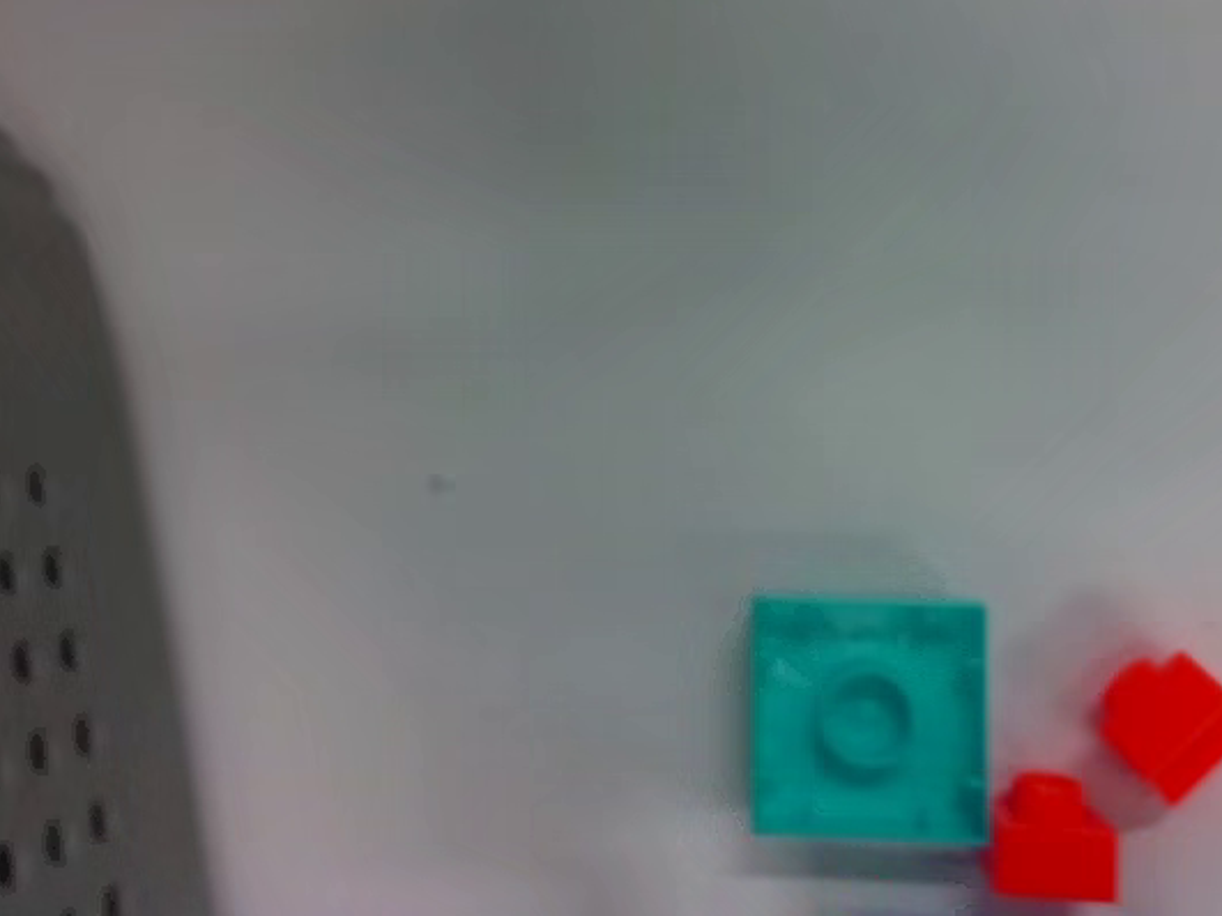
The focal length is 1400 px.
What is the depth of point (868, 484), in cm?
20.4
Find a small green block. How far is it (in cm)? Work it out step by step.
Pixel: (868, 687)
Edge pixels: (868, 601), (868, 838)
Apparent span = 838 - 601 = 237 px
Actual span ≈ 3.2 cm
Distance from the camera = focal length × actual span / apparent span = 1400 × 3.2 / 237 = 18.9 cm
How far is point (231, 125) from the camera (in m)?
0.22
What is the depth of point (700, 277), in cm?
20.9
